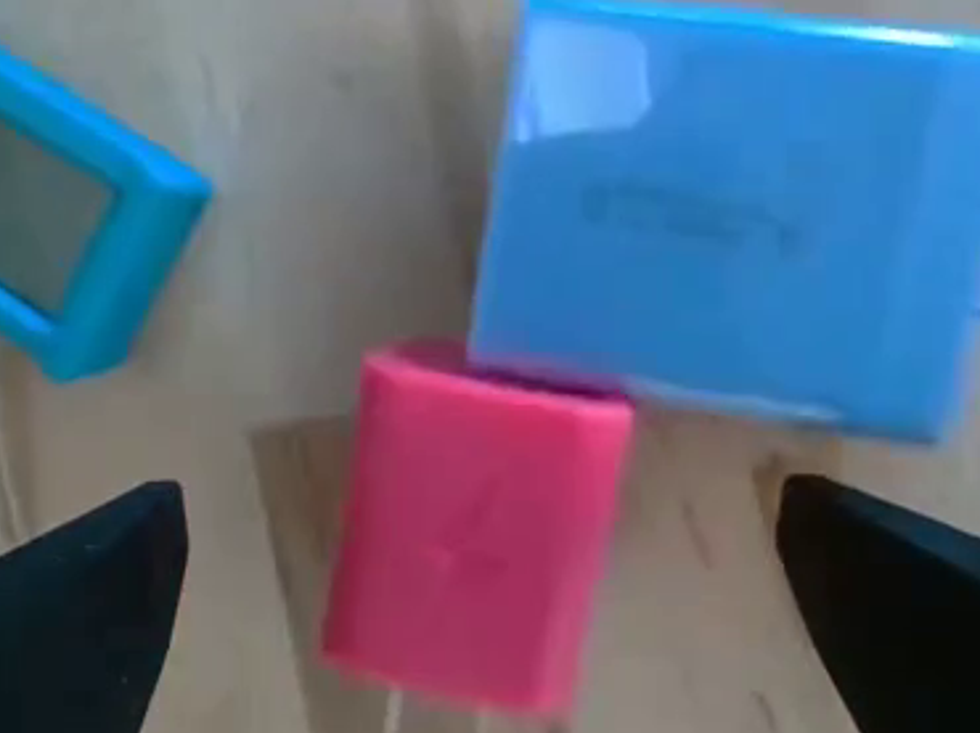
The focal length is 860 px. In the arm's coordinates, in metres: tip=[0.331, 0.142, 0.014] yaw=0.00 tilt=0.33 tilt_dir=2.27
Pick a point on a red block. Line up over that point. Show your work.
Red block: pixel (483, 504)
Spot straight below the gripper: (504, 508)
Offset right in the picture: about -0.001 m
Offset up in the picture: about 0.003 m
Picture right, in the arm's axes = (cos(yaw), sin(yaw)) = (cos(0.00), sin(0.00)) = (1.000, 0.000)
Picture up, in the arm's axes = (-sin(yaw), cos(yaw)) = (0.000, 1.000)
Move = offset right * picture right + offset up * picture up = -0.001 * (1.000, 0.000) + 0.003 * (0.000, 1.000) = (-0.001, 0.003) m
New position = tip + move = (0.331, 0.142) + (-0.001, 0.003) = (0.330, 0.145) m
Distance to move = sqrt((-0.001)^2 + 0.003^2) = 0.003 m
Lined up before the move (within 0.02 m)? 0.003 < 0.02, so yes
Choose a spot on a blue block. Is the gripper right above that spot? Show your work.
Blue block: pixel (758, 162)
Spot straight below the gripper: (504, 508)
Offset right in the picture: about 0.028 m
Offset up in the picture: about 0.042 m
Picture right, in the arm's axes = (cos(yaw), sin(yaw)) = (cos(0.00), sin(0.00)) = (1.000, 0.000)
Picture up, in the arm's axes = (-sin(yaw), cos(yaw)) = (0.000, 1.000)
Move = offset right * picture right + offset up * picture up = 0.028 * (1.000, 0.000) + 0.042 * (0.000, 1.000) = (0.028, 0.042) m
New position = tip + move = (0.331, 0.142) + (0.028, 0.042) = (0.359, 0.184) m
Distance to move = sqrt(0.028^2 + 0.042^2) = 0.050 m
Lined up (within 0.02 m)? 0.050 >= 0.02, so no
